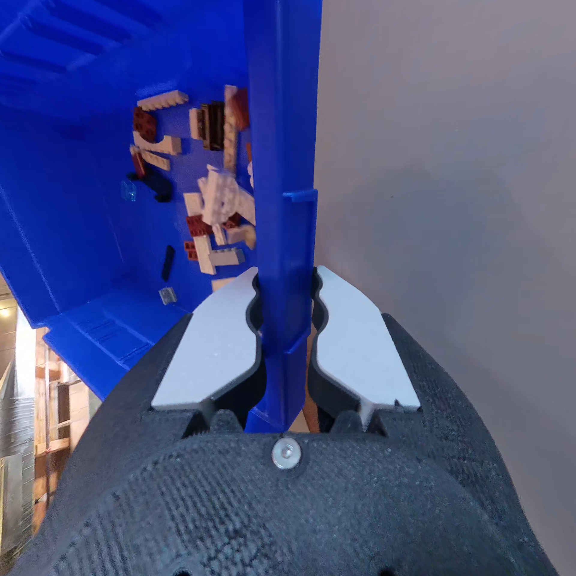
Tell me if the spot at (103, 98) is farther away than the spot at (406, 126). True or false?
true
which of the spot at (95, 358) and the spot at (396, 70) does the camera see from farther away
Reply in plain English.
The spot at (95, 358).
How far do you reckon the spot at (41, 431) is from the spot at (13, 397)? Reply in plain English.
Just about 134.1cm.
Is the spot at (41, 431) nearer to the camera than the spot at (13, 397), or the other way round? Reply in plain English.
It looks like the spot at (13, 397) is nearer.
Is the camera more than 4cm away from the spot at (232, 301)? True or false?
true
